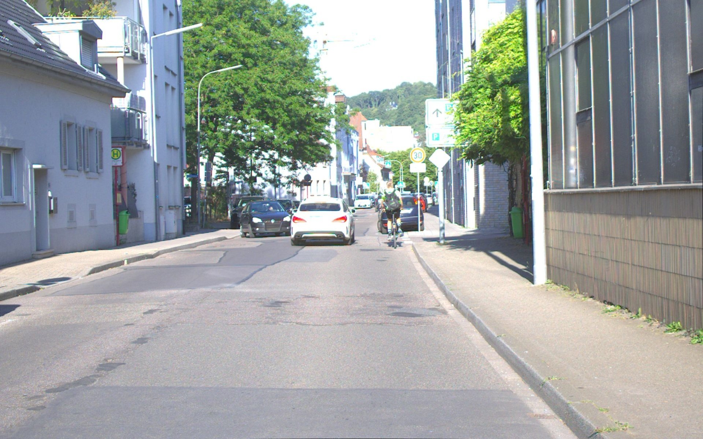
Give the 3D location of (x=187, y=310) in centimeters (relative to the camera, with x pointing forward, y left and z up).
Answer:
(1714, 221, -129)

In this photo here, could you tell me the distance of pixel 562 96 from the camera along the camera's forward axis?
59.6ft

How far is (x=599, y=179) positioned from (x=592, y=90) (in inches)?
51.3

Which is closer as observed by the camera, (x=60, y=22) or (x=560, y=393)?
(x=560, y=393)

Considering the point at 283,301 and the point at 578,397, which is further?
the point at 283,301

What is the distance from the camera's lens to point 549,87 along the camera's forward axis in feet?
72.1

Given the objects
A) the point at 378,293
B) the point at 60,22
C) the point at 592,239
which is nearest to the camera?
the point at 592,239

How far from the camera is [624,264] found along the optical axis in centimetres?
1404

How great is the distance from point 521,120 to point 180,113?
28000 mm

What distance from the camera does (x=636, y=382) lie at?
9.61 m

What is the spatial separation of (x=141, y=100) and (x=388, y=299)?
24240mm

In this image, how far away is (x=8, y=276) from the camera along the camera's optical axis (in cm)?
2607

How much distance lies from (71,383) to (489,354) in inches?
164

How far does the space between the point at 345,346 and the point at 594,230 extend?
4.23m

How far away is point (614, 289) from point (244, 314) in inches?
188

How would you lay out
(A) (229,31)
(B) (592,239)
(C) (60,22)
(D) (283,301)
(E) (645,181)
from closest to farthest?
1. (E) (645,181)
2. (B) (592,239)
3. (D) (283,301)
4. (C) (60,22)
5. (A) (229,31)

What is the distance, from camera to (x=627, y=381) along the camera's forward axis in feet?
31.7

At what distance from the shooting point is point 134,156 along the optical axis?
38.8m

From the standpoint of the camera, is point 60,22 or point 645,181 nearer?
point 645,181

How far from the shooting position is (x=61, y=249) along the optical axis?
31.1 m

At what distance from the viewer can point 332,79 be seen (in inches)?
3107

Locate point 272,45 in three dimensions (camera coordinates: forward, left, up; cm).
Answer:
(7376, 451, 991)

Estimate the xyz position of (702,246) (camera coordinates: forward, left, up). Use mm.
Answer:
(11034, -3111, -275)
